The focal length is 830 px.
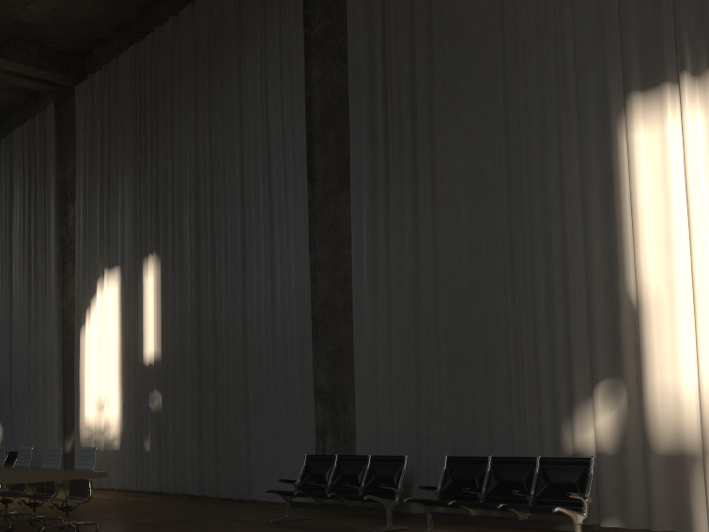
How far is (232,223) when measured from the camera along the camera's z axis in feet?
44.5

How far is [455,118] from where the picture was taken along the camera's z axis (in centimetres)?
1025

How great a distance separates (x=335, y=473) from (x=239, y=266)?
4382mm

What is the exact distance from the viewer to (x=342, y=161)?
1197 centimetres

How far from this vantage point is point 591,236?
28.3 feet

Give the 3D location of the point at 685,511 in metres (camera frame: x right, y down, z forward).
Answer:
(3.11, 2.31, 7.53)

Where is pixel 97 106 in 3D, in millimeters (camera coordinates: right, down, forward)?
(-5338, -3278, 17640)

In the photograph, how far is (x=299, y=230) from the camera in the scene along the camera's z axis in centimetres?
1230

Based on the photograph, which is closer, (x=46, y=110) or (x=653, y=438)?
(x=653, y=438)

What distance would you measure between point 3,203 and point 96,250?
5.49 m

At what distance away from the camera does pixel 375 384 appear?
1075cm

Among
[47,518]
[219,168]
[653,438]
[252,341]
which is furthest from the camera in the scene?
[219,168]

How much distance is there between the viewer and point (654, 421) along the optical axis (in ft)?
25.7

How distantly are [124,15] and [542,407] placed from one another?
1227 cm

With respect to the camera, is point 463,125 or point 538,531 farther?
point 463,125

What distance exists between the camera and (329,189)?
12125 mm

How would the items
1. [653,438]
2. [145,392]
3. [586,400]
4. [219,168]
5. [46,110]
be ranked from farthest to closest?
[46,110]
[145,392]
[219,168]
[586,400]
[653,438]

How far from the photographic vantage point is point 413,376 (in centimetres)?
1020

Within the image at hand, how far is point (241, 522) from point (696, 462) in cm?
552

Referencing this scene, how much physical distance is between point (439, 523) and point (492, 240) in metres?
3.38

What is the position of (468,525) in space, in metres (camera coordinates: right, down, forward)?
(1.30, 2.97, 9.16)

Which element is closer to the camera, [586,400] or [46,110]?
[586,400]

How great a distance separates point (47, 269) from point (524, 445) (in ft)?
43.6
